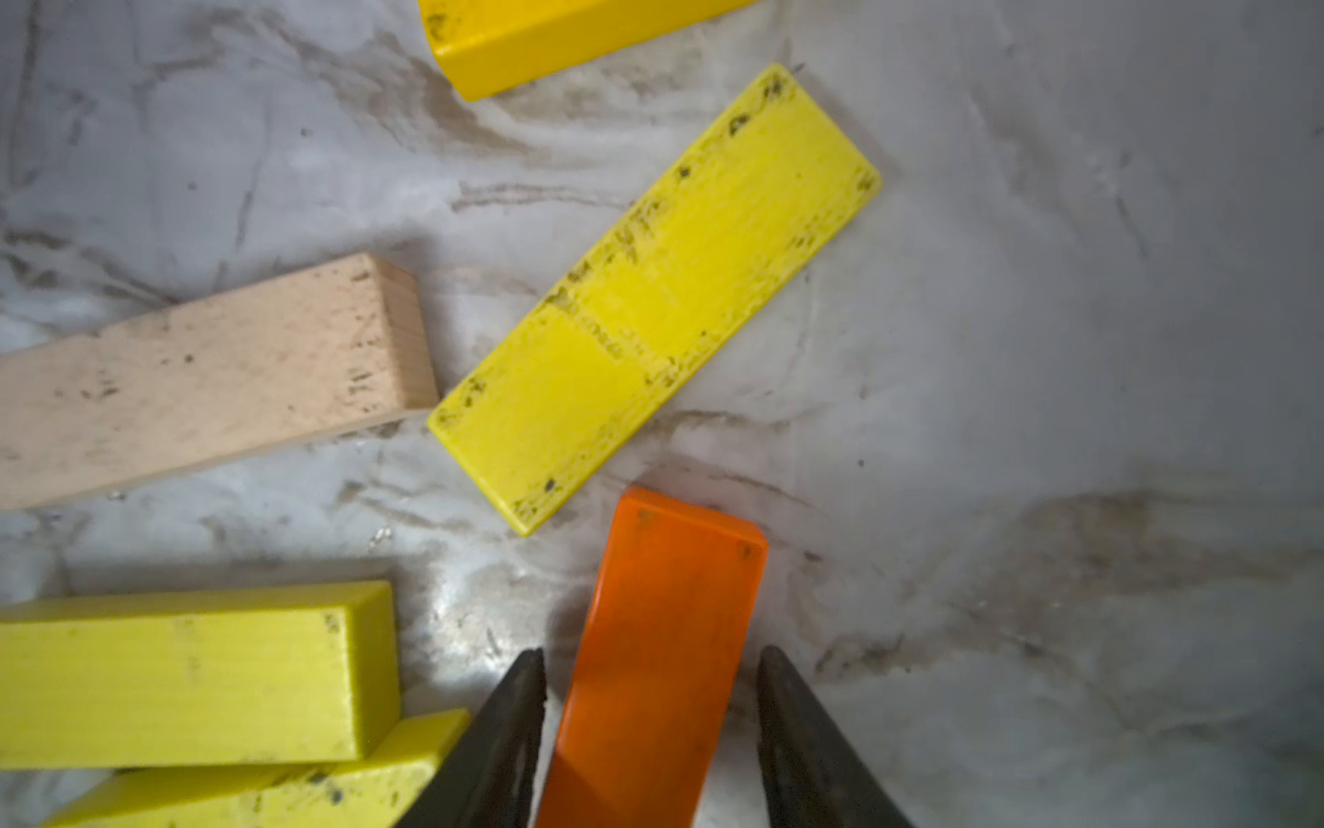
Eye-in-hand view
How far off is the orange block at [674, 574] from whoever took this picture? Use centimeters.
about 8.4 centimeters
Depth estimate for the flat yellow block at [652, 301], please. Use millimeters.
about 84 millimeters
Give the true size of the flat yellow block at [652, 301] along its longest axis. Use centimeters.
about 8.8 centimeters
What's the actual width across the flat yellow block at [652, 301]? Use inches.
about 1.1 inches
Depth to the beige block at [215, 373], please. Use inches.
about 3.5 inches
